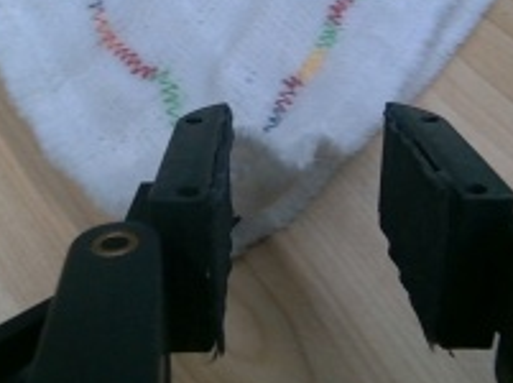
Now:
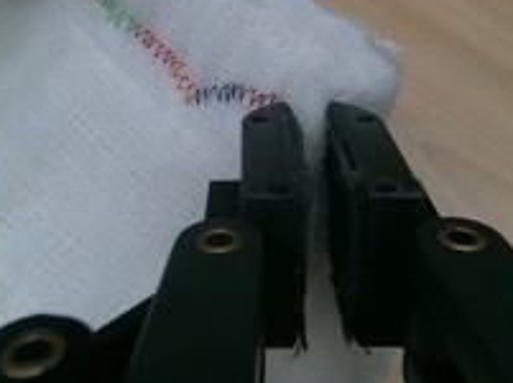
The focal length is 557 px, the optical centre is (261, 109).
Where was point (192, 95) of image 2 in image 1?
out of view
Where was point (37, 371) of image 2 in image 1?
on the gripper
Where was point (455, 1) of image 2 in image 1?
out of view
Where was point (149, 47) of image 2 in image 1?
out of view
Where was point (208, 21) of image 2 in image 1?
out of view
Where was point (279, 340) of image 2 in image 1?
on the gripper
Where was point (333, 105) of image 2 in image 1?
on the gripper
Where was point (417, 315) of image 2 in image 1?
on the gripper
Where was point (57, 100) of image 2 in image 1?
out of view
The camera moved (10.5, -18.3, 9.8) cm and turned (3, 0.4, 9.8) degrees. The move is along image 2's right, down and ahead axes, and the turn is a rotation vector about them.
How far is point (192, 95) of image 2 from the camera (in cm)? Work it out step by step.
Match in image 1: out of view, so can't triangulate
Depth by eye ≈ 10.2 cm
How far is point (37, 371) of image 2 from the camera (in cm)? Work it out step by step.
Match in image 1: it moves with the camera, so can't triangulate
Depth by eye ≈ 5.2 cm
